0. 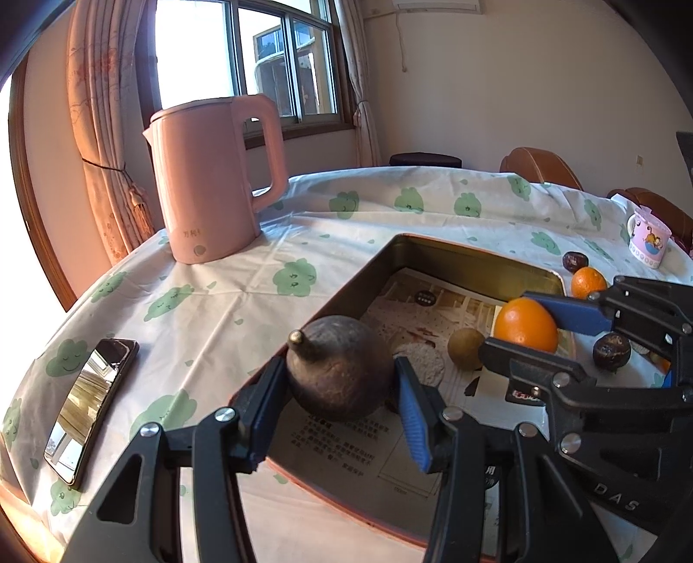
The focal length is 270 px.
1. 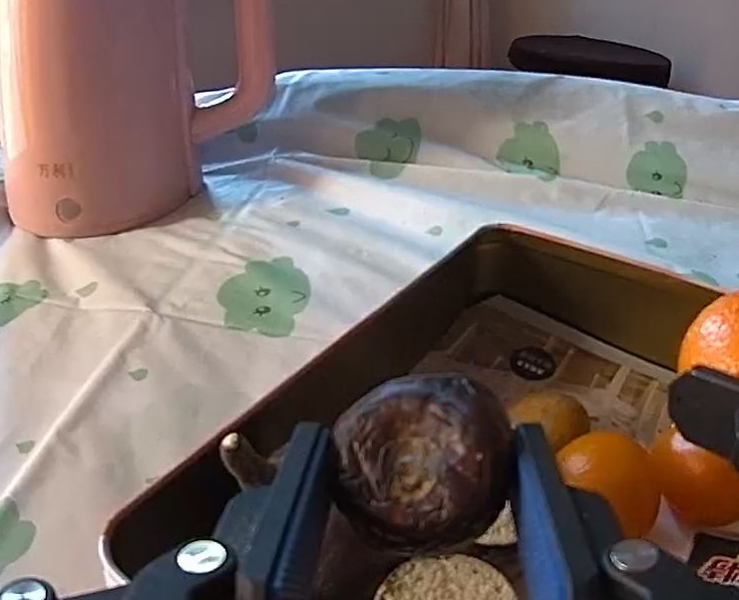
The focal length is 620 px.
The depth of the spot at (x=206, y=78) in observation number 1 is 132.5 cm.
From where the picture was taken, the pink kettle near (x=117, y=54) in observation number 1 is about 31.2 cm away.
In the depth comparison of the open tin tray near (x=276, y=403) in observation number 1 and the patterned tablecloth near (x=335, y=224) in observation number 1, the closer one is the open tin tray.
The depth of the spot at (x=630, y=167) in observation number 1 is 38.8 cm.
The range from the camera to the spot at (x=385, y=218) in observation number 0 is 34.7 cm.
